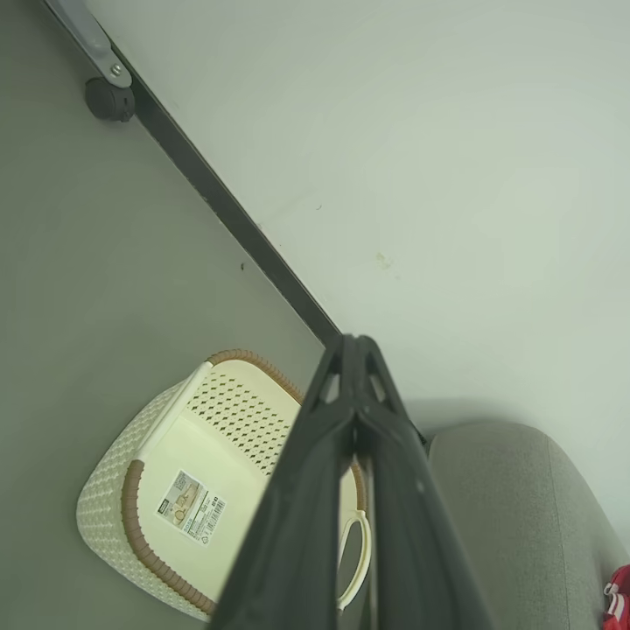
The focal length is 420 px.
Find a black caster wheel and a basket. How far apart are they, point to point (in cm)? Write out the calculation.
Black caster wheel: pixel (108, 99), depth ≈ 57.9 cm
Basket: pixel (174, 488), depth ≈ 51.7 cm
Offset across the image ≈ 53.7 cm
Depth offset = 57.9 - 51.7 = 6.2 cm
Total distance = √(offset across the image² + depth offset²) = √(53.7² + 6.2²) = 54.1 cm
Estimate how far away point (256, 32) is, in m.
0.553
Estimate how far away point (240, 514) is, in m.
0.580
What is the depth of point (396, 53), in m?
0.532
